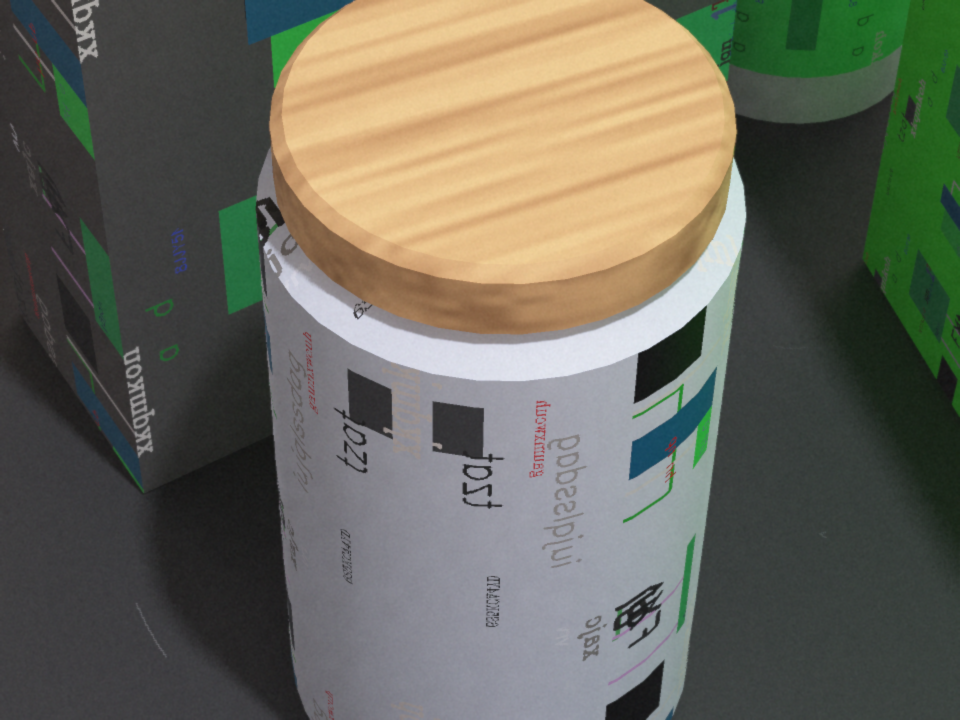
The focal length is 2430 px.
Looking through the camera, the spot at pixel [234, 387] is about 20 in away.
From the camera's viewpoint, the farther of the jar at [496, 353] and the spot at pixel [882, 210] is the spot at pixel [882, 210].
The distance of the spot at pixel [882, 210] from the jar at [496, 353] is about 8 in.
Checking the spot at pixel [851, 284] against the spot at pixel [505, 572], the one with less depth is the spot at pixel [505, 572].
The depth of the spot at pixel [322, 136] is 15 in.
